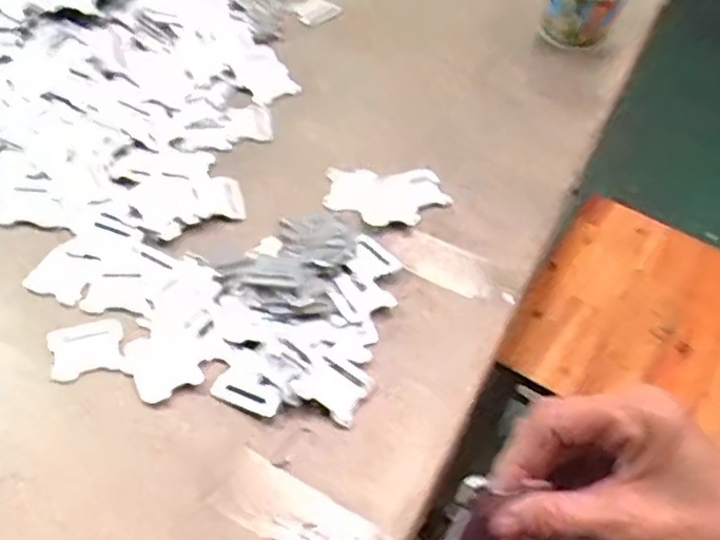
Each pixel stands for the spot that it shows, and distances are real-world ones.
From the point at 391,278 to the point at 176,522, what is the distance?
0.252 metres

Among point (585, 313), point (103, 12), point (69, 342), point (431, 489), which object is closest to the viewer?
point (431, 489)

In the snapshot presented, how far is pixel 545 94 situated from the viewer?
0.784m

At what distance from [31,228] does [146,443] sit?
0.769 feet

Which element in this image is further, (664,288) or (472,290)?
(664,288)

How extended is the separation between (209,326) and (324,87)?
316 millimetres

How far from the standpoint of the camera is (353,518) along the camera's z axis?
1.517ft

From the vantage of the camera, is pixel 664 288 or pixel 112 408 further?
pixel 664 288

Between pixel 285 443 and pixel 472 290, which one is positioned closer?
pixel 285 443

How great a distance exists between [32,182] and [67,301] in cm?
13.0

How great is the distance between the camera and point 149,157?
64.3 centimetres

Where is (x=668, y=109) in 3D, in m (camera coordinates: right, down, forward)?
(0.345, -0.180, 0.777)

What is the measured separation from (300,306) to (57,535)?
232 mm

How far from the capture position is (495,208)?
64.8cm

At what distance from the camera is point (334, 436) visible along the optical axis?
1.641 feet

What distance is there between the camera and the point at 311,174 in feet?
2.144

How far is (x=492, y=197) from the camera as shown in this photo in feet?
2.136

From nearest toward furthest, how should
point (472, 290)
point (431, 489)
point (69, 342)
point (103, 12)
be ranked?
1. point (431, 489)
2. point (69, 342)
3. point (472, 290)
4. point (103, 12)

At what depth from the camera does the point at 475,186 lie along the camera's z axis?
2.165 ft

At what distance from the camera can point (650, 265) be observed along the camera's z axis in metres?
0.815

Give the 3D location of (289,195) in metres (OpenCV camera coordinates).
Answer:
(-0.065, -0.069, 0.631)

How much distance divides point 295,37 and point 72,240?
34.4 centimetres

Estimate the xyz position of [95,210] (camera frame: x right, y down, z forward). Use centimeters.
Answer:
(-23.5, -5.3, 60.2)
